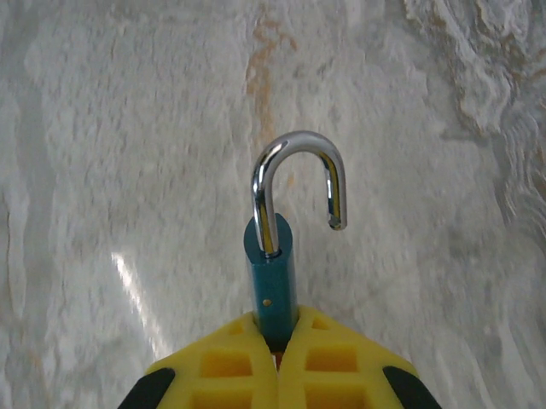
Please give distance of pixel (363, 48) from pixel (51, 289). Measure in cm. 15.9
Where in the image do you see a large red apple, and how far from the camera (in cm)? no large red apple in view
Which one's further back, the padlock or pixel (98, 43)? pixel (98, 43)
